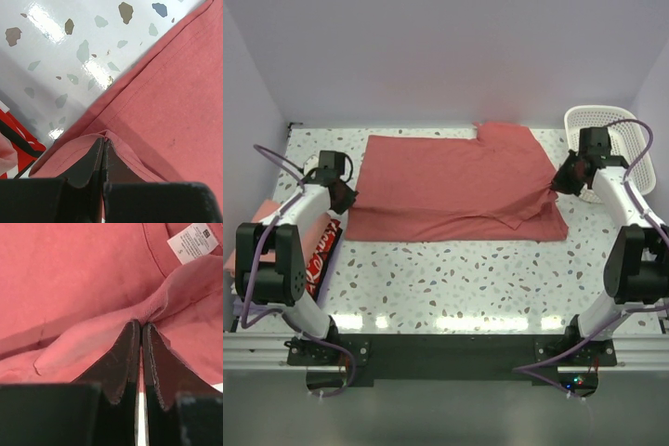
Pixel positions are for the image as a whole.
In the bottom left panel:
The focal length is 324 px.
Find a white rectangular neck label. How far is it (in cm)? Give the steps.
Position in the image: (193, 239)
Endpoints: (175, 254), (210, 230)
Size in the image = sqrt((210 - 175)^2 + (254 - 230)^2) = 42 px
True size ≈ 3.1 cm
Distance from the camera = focal length * true size / size in the image = 324 * 3.1 / 42 = 23.9 cm
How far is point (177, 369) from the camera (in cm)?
8.9
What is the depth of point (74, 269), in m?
0.298
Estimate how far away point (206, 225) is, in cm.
23.6
